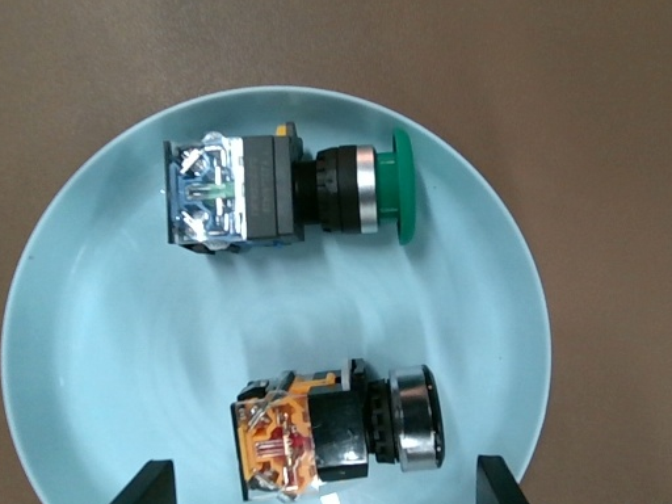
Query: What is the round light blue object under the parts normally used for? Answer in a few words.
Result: Serving food
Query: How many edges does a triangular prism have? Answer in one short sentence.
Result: A triangular prism has nine edges.
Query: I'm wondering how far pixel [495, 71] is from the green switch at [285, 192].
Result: about 9.5 centimeters
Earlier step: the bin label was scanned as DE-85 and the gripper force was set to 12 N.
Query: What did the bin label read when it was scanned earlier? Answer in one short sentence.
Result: The bin label read DE-85.
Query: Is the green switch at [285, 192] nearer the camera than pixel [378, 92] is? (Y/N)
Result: Y
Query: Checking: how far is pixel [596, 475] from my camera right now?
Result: about 18.6 centimeters
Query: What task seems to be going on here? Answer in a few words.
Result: Picking up or sorting push-button switches
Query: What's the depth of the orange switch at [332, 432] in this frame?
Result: about 15.7 centimeters
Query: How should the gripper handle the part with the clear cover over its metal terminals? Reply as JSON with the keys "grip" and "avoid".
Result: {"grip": "hold it gently by its solid dark body", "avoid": "squeezing the clear plastic cover"}
